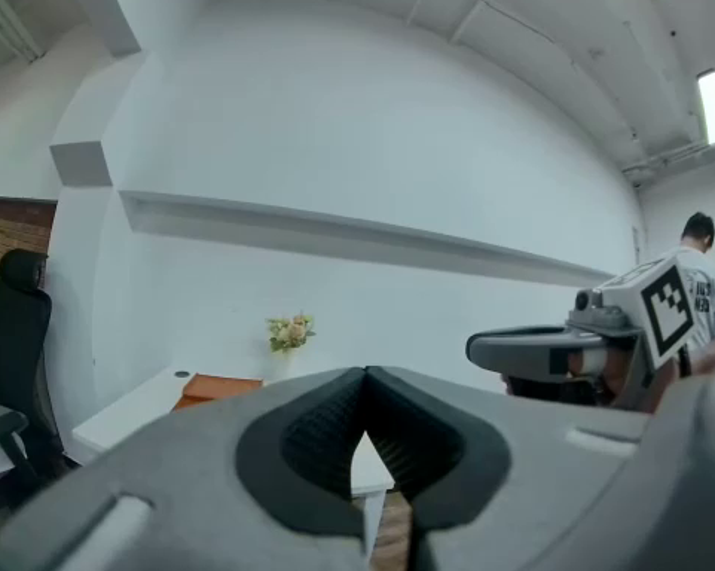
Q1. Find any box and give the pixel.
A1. (x=220, y=390)

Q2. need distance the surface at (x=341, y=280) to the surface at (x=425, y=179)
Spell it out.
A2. sixty-three centimetres

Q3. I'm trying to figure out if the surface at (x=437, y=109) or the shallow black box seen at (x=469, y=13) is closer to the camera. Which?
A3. not in the image

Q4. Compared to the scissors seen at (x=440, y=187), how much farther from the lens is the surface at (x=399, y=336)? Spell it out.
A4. not in this picture

